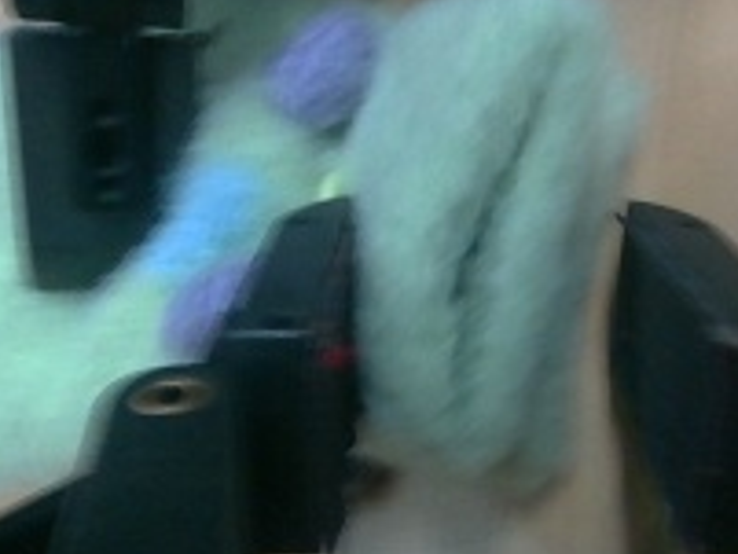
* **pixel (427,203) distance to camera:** 3.5 inches
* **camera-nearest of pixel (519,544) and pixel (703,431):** pixel (703,431)
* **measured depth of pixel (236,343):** 2.8 inches
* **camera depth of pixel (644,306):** 3.3 inches
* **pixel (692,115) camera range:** 4.6 inches
